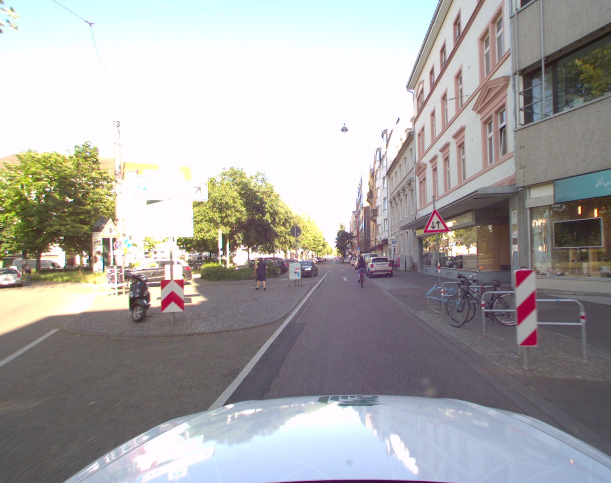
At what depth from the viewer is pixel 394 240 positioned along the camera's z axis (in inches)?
1647

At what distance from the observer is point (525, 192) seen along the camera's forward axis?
40.6 feet

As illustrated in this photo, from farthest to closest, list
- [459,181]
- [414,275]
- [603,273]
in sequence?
[414,275], [459,181], [603,273]

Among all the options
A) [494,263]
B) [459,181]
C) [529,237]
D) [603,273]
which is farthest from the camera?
[459,181]

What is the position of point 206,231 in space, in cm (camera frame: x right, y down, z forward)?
(-778, -76, 3081)

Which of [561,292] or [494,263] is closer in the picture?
[561,292]

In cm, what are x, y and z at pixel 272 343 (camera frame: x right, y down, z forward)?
(-57, 185, 685)

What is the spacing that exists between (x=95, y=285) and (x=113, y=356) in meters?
22.6

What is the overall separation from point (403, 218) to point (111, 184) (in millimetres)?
28680

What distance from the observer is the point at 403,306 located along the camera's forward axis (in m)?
11.6

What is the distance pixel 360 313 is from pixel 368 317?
0.71m

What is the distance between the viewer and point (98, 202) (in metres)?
36.6

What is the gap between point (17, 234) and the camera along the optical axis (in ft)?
140

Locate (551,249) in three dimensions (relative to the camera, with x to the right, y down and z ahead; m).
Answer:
(8.47, 0.28, 11.86)

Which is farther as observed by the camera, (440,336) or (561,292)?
(561,292)

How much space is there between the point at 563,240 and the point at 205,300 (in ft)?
40.6

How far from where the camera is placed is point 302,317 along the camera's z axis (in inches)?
384

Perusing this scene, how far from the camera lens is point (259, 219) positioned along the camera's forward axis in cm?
3583

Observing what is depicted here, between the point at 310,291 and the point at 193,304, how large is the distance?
5879 millimetres

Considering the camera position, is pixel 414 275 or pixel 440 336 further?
pixel 414 275

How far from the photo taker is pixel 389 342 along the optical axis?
21.6ft

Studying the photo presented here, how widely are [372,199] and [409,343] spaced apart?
2442 inches

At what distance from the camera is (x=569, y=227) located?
35.5 feet
